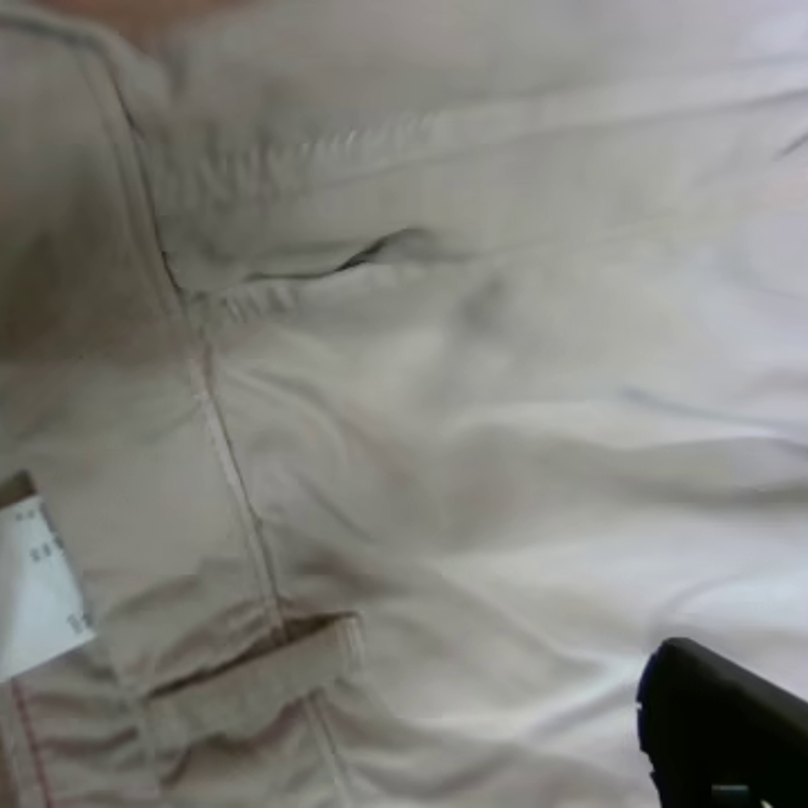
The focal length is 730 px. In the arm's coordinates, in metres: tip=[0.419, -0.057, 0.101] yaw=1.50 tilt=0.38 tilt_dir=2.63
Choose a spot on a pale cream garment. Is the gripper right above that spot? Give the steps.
Pale cream garment: at (470, 304)
Where the gripper would land: (235, 492)
Offset right in the image: about 0.061 m
Offset up in the image: about 0.048 m
Image right, in the arm's axes = (cos(yaw), sin(yaw)) = (cos(1.50), sin(1.50)) = (0.071, 0.997)
Image up, in the arm's axes = (-sin(yaw), cos(yaw)) = (-0.997, 0.071)
Move = offset right * image right + offset up * image up = 0.061 * (0.071, 0.997) + 0.048 * (-0.997, 0.071) = (-0.044, 0.064) m
New position = tip + move = (0.419, -0.057) + (-0.044, 0.064) = (0.375, 0.007) m
Distance to move = sqrt((-0.044)^2 + 0.064^2) = 0.078 m
Lined up (within 0.02 m)? 0.078 >= 0.02, so no
